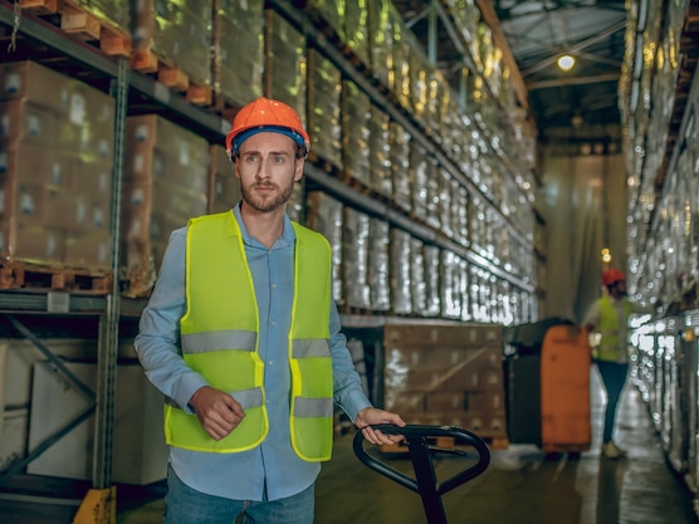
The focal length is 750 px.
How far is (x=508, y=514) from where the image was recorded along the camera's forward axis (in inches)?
181

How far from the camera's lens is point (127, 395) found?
4.87 metres

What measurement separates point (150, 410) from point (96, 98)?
77.5 inches

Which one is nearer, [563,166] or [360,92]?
[360,92]

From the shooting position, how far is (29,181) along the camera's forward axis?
3.65m

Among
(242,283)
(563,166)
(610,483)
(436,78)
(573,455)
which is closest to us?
(242,283)

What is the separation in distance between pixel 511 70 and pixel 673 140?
11791mm

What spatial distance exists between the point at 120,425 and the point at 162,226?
4.44 ft

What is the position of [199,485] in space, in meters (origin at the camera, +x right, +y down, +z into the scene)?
(-0.36, 0.54, 1.80)

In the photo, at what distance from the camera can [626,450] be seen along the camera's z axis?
713cm

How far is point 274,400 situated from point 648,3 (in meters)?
7.78

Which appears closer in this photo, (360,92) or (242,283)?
(242,283)

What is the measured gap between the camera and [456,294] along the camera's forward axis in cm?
1177

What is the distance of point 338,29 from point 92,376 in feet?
13.0

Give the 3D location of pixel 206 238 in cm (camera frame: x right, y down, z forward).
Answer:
(-36, -6, 192)

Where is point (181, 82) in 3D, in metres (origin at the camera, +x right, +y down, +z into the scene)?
(-1.03, -1.10, 4.61)

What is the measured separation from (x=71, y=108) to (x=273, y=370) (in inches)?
103

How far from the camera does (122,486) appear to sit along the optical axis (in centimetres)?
500

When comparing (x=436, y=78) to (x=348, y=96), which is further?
(x=436, y=78)

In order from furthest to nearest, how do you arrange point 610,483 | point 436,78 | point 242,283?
point 436,78 > point 610,483 > point 242,283

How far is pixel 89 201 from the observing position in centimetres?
402

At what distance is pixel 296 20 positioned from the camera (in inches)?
255

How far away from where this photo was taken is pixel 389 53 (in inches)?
334
